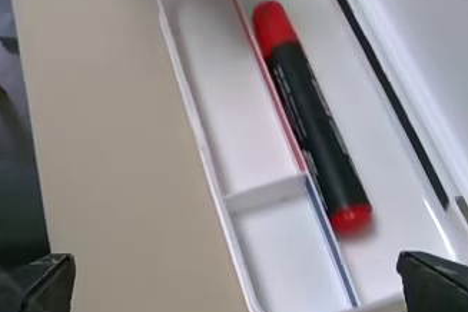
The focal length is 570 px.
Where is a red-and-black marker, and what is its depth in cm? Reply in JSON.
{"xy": [312, 123], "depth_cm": 23.5}
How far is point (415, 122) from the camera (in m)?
0.233
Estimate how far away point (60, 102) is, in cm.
28.1
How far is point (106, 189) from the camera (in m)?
0.256
